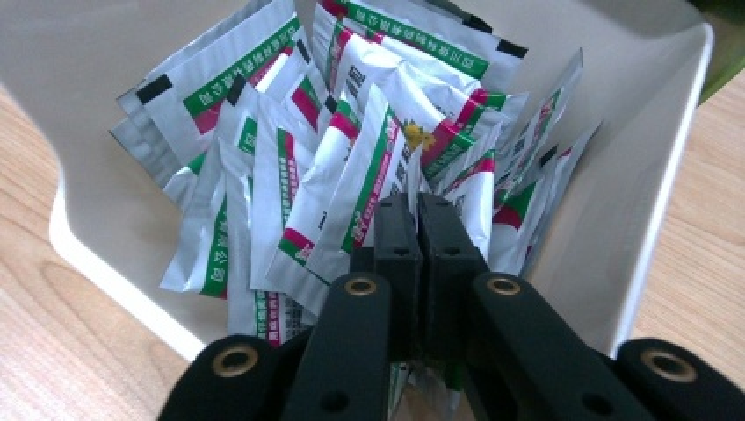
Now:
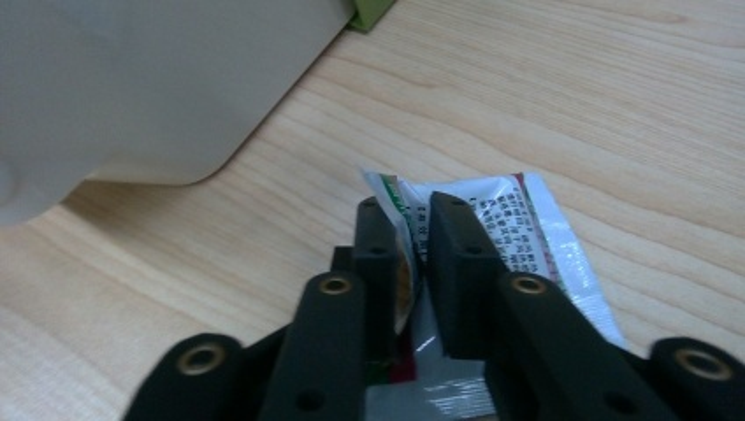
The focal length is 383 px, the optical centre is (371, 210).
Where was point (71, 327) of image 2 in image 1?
out of view
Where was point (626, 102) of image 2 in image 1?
[711, 322]
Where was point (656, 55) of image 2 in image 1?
[729, 277]
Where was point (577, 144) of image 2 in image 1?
hidden
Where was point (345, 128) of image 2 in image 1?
hidden
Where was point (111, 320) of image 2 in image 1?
out of view
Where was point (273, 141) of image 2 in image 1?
hidden
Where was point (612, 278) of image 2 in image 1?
out of view
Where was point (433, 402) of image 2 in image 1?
out of view
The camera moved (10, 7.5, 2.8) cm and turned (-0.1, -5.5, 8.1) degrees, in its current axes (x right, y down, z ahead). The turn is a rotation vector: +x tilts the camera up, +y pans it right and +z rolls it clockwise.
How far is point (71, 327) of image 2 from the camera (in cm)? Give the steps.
Same point in image 1: out of view, so can't triangulate
Depth ≈ 10.8 cm
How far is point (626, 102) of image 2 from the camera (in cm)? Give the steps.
Same point in image 1: (711, 322)
Lens distortion: small
Corrected for the turn = (711, 322) rotated by (0.1, 5.5, -8.1) degrees = (797, 276)
Parallax in y = 276 − 102 = 174 px
Pixels from centre = 276 − 210 = 66 px
Depth = (focal length × move down − pixels from centre × move ahead) / parallax = (383 × 7.5 − 66 × 2.8) / 174 = (2872.5 − 184.8) / 174 = 2687.7 / 174 = 15.4 cm
